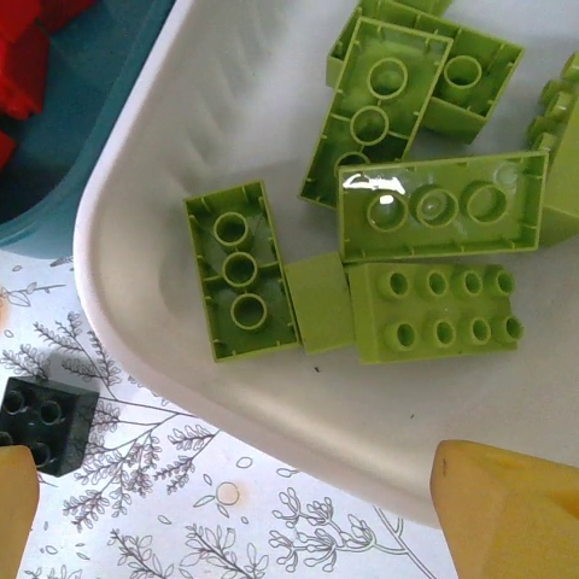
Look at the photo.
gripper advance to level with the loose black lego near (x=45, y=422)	7.0cm
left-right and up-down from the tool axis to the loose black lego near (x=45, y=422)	left: 7.0cm, then down: 4.9cm
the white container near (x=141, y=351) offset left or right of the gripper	left: 2.6cm
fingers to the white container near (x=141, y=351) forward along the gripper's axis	4.7cm
